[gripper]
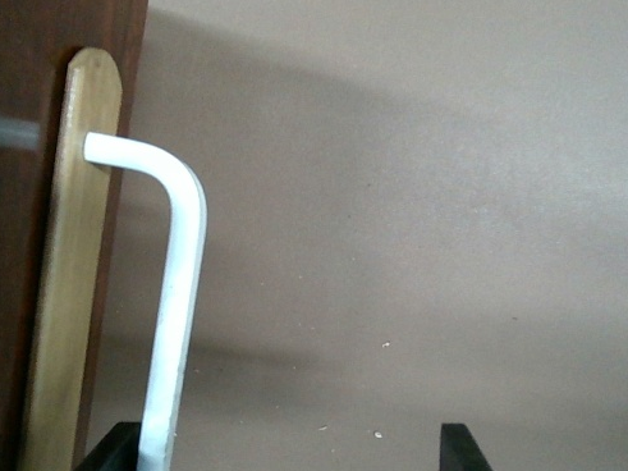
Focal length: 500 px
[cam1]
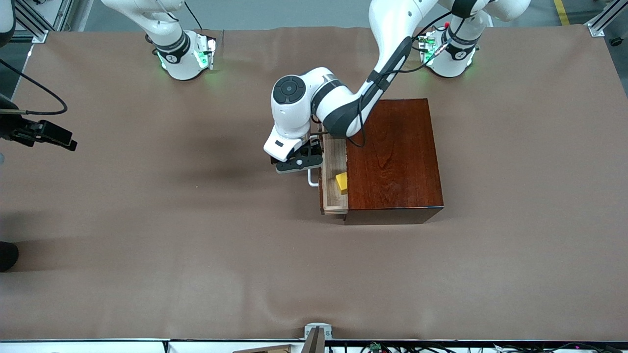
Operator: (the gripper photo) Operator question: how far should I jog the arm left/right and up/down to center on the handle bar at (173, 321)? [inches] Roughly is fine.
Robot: 1 to the left and 2 up
